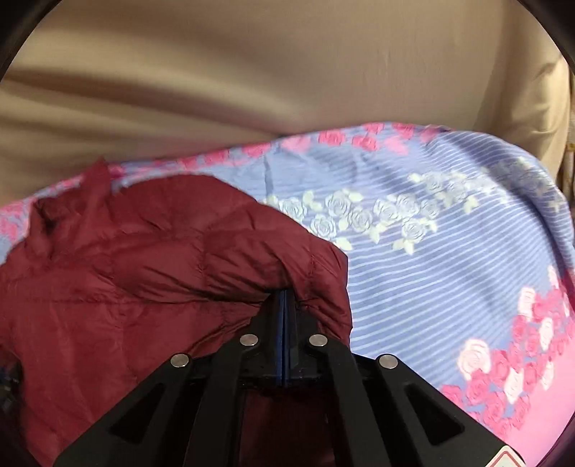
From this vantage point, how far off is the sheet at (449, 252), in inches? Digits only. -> 6.4
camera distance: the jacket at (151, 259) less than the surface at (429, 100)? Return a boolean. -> true
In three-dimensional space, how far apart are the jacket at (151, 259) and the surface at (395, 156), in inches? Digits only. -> 9.7
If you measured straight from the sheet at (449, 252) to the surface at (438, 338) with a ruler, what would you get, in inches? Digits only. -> 3.1
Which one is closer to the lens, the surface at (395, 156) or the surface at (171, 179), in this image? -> surface at (171, 179)
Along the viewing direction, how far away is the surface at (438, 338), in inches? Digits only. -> 5.0
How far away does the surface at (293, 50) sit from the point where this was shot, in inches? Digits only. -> 5.9
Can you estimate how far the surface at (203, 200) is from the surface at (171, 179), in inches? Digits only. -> 1.8
